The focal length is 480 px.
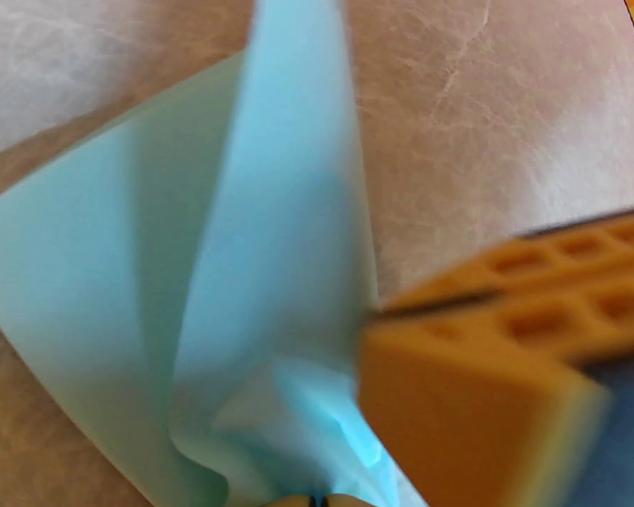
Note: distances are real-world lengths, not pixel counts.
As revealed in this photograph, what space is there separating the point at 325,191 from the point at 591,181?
16.3 centimetres

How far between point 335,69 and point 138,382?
0.244 feet

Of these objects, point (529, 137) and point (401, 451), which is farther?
point (529, 137)

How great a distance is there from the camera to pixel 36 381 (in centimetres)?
6.2

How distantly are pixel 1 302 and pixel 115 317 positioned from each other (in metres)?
0.02

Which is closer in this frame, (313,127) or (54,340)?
(54,340)

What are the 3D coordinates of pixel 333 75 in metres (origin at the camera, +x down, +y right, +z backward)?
(-0.038, 0.004, -0.098)

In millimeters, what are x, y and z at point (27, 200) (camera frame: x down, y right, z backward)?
(-8, -44, -62)

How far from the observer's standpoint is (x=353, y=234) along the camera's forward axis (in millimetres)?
100

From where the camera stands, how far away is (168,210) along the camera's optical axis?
0.07 m

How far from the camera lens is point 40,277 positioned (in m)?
0.06

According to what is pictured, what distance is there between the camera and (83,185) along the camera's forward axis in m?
0.07

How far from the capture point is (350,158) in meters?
0.10

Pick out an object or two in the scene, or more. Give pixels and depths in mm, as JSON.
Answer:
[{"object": "paper plane", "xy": [244, 229], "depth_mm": 84}]

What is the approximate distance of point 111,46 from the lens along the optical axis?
0.07 meters

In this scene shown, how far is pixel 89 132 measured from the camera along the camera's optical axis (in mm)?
68

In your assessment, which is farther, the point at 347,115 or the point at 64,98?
the point at 347,115

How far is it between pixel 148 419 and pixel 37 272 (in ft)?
0.10
